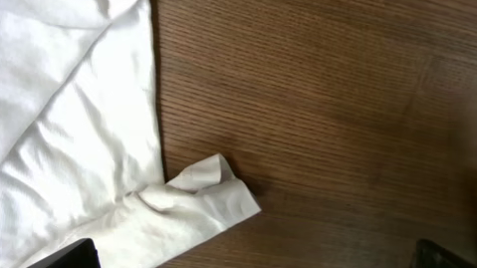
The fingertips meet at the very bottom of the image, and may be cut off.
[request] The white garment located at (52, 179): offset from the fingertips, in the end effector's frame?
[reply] left 4.5 inches; down 1.0 inches; forward 3.2 inches
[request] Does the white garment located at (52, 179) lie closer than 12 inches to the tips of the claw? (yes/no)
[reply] yes
